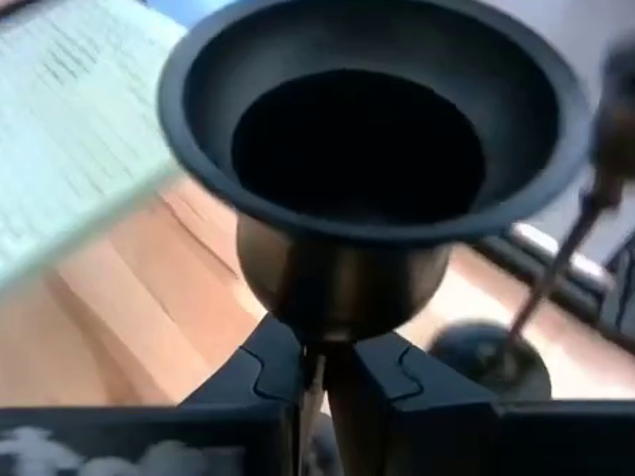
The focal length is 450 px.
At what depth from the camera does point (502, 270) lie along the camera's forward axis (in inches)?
12.24

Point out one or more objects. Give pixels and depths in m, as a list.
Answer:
- slim stem (313, 355): 0.084 m
- tall black candle stick holder (369, 131): 0.085 m

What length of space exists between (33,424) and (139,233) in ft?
1.136

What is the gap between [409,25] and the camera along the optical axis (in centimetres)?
7.7

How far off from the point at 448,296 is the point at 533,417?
27.7 centimetres

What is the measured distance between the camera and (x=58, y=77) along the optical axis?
0.253 m

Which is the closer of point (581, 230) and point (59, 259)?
point (581, 230)

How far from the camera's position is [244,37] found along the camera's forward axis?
0.071 meters

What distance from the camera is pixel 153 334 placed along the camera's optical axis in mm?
301

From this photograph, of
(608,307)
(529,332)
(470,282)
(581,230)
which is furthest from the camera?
(470,282)

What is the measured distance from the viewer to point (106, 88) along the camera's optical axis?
0.787 feet

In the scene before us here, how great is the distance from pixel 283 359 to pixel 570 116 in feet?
0.177

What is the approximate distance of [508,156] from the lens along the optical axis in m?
0.072

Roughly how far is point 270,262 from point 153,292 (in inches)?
10.99

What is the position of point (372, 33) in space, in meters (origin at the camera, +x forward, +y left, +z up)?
(0.079, -0.009, 0.036)

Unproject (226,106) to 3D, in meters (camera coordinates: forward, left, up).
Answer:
(0.071, 0.015, 0.021)

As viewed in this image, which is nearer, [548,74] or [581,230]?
[548,74]

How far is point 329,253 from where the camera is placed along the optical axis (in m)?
0.061
